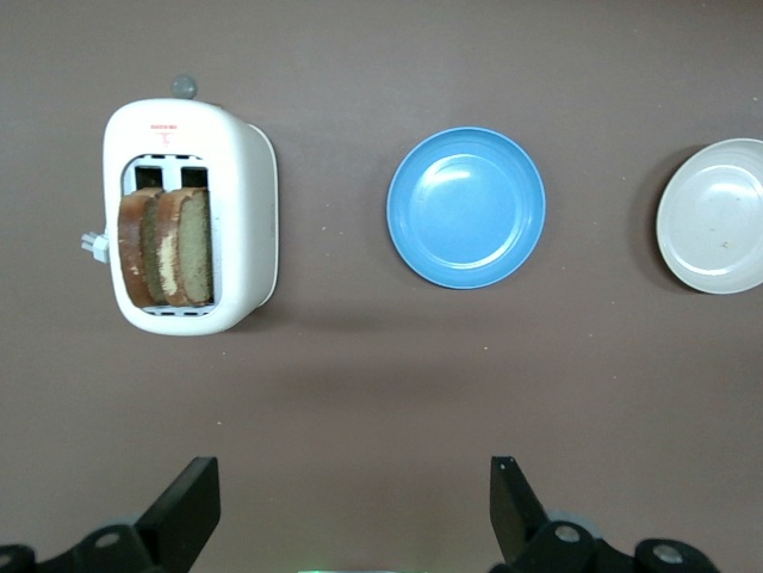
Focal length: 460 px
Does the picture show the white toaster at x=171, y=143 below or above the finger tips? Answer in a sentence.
In the picture, the white toaster at x=171, y=143 is above the finger tips.
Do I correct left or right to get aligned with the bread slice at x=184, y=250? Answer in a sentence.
In this image, the bread slice at x=184, y=250 sits on the gripper's left.
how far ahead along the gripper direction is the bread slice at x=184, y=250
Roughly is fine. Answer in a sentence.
Along the gripper's pointing direction, the bread slice at x=184, y=250 lies ahead of the fingertips by 23 centimeters.
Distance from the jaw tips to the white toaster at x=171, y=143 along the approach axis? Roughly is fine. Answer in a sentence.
Looking down the gripper's axis, the fingertips are behind the white toaster at x=171, y=143 by 27 centimeters.
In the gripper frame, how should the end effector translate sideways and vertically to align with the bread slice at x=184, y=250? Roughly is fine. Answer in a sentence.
In the tool frame, pointing the fingers straight at the bread slice at x=184, y=250 calls for a shift of 16 centimeters to the left and 8 centimeters up.
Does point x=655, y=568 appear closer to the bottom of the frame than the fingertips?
Yes.
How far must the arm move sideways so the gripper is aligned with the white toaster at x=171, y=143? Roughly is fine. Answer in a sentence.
For the fingers to line up with the white toaster at x=171, y=143, the hand should shift 18 centimeters to the left.
